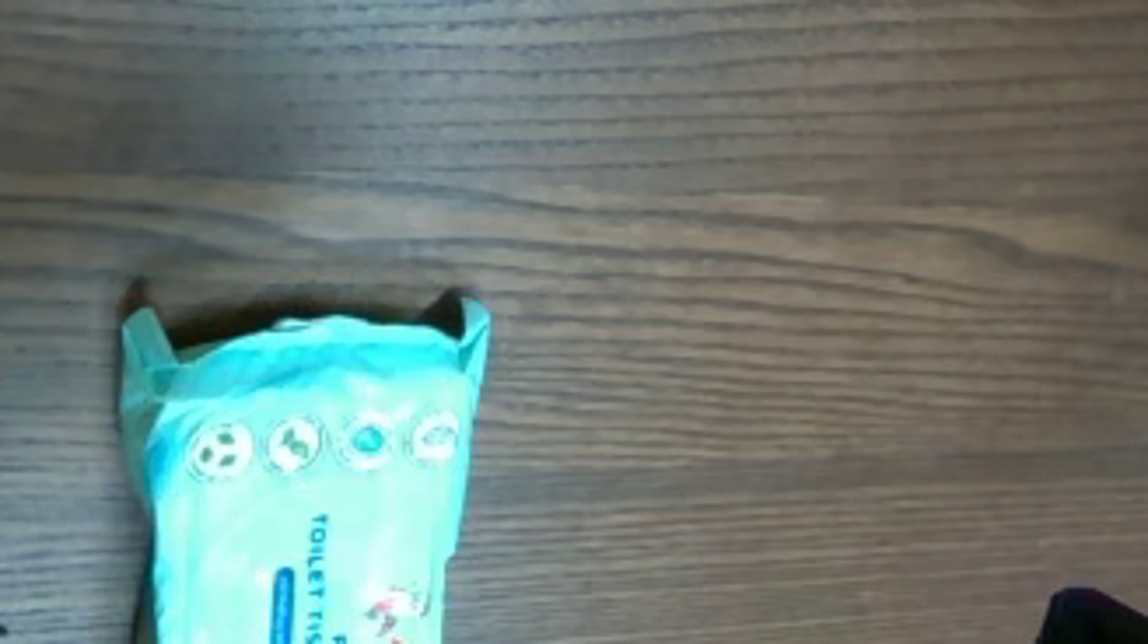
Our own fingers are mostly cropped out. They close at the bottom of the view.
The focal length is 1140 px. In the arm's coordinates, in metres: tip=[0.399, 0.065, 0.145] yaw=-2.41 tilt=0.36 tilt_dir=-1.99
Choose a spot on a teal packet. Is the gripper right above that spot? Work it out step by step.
Teal packet: pixel (295, 425)
Where the gripper would land: (238, 179)
Error right in the image ≈ 0.006 m
Error up in the image ≈ -0.047 m
Image right, in the arm's axes = (cos(yaw), sin(yaw)) = (cos(-2.41), sin(-2.41)) = (-0.744, -0.668)
Image up, in the arm's axes = (-sin(yaw), cos(yaw)) = (0.668, -0.744)
Move = error right × image right + error up × image up = 0.006 × (-0.744, -0.668) + (-0.047) × (0.668, -0.744) = (-0.036, 0.031) m
New position = tip + move = (0.399, 0.065) + (-0.036, 0.031) = (0.363, 0.096) m
Length of the move = √((-0.036)² + 0.031²) = 0.048 m
Lined up (within 0.02 m)? 0.048 ≥ 0.02, so no
